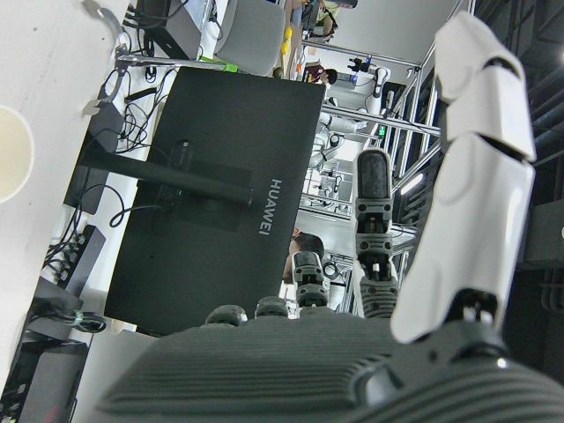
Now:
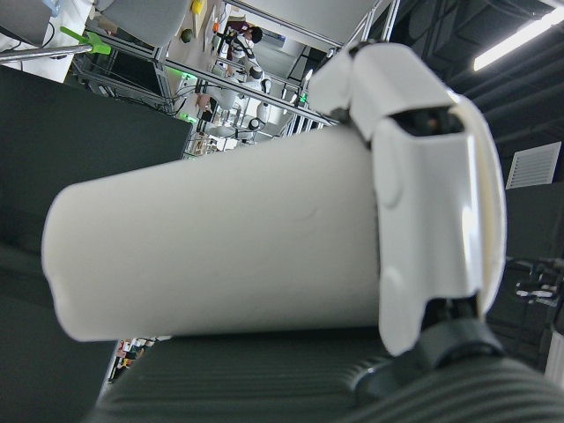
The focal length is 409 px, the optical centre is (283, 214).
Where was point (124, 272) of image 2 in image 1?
out of view
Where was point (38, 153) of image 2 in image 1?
[214, 121]
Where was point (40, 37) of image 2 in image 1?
[195, 54]
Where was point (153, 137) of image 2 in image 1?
[297, 97]
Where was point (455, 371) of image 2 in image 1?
on the gripper
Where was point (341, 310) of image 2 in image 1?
out of view
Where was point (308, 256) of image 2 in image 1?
out of view
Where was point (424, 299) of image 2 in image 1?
moved
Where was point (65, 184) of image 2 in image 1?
[235, 140]
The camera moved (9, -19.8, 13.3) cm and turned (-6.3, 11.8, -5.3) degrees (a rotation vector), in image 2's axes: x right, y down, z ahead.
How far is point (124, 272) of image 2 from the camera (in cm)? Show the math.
Same point in image 1: out of view, so can't triangulate
Depth ≈ 11.7 cm
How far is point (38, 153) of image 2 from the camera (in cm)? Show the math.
Same point in image 1: (214, 121)
Lens distortion: small
With the camera's turn undone = (214, 121) rotated by (6.3, -11.8, 5.3) degrees = (131, 54)
Shift in y = 54 - 153 = -99 px
Pixels from centre = 54 - 214 = -160 px
Depth = (focal length × move down - pixels from centre × move ahead) / shift = (409 × (-19.8) - (-160) × 13.3) / (-99) = (-8098.2 - (-2128)) / (-99) = -5970.2 / (-99) = 60.3 cm
